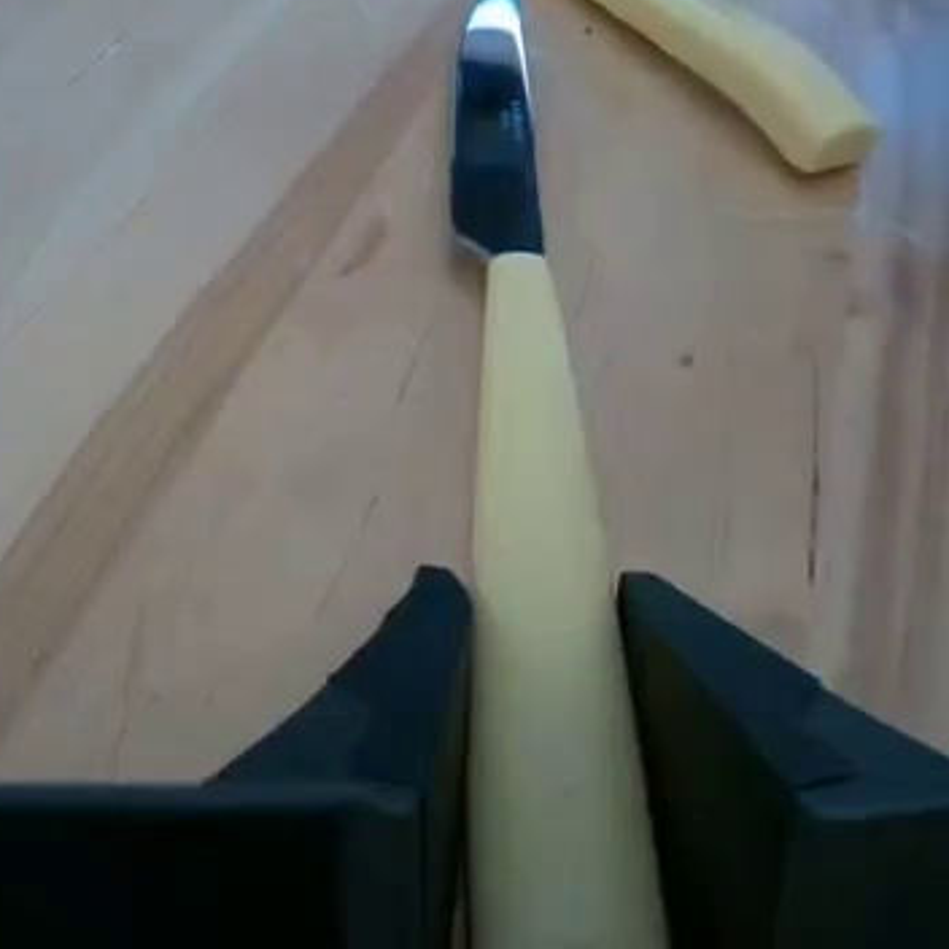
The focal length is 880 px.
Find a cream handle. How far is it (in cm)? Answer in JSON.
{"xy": [723, 44], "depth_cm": 14.1}
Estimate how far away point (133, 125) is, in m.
0.138
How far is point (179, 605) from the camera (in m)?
0.095
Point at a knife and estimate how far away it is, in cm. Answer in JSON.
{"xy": [562, 855], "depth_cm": 7.8}
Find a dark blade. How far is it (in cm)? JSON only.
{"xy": [497, 211], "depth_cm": 12.1}
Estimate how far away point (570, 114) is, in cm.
14.0
